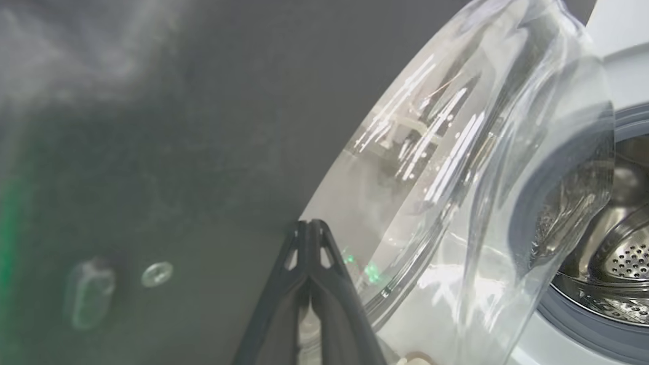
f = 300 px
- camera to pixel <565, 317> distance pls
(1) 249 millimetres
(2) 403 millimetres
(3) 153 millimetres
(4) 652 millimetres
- 2
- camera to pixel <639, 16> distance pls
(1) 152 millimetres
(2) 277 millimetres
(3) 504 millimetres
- 2
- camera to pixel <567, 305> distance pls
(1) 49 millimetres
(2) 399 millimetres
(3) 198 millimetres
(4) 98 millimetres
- 2
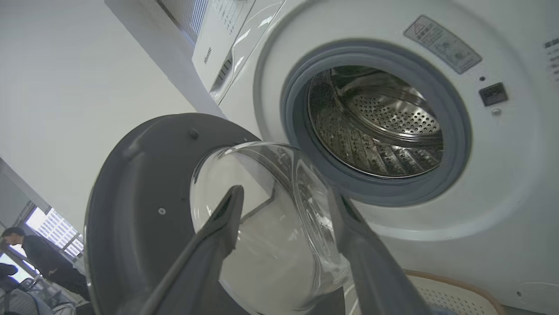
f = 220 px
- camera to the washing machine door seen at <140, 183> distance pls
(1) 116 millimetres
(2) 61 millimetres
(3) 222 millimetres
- 3
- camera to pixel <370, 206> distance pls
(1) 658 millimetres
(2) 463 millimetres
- 2
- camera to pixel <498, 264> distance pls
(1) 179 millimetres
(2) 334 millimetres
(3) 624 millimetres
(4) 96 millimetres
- 2
